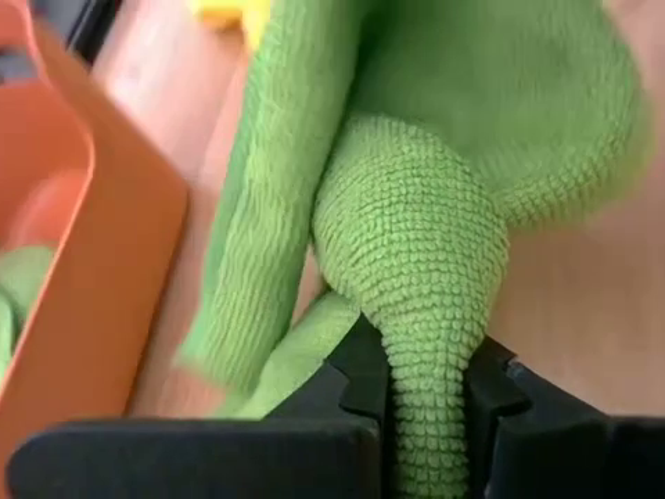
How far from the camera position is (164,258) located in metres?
0.256

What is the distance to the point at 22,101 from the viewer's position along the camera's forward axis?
27.5 centimetres

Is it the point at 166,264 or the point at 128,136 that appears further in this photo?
the point at 166,264

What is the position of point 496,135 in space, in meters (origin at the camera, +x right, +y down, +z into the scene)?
(0.042, -0.029, 0.113)

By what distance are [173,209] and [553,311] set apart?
20.5 cm

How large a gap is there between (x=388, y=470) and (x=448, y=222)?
0.045 meters

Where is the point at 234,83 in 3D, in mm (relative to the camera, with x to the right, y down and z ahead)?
(-67, -114, 314)

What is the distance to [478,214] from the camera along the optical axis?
0.088 meters

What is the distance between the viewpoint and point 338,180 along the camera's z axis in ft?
0.329

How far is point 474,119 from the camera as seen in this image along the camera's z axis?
11.4cm

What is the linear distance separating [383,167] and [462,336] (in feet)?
0.128

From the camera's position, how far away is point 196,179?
11.48 inches

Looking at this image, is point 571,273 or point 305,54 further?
point 571,273

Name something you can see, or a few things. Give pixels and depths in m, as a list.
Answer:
- green towel [427,374]: 0.072 m
- orange tub [68,237]: 0.193 m

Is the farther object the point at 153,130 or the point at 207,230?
the point at 153,130

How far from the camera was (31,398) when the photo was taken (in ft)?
0.595

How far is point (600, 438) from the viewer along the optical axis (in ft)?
0.114

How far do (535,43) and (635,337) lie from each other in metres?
0.118
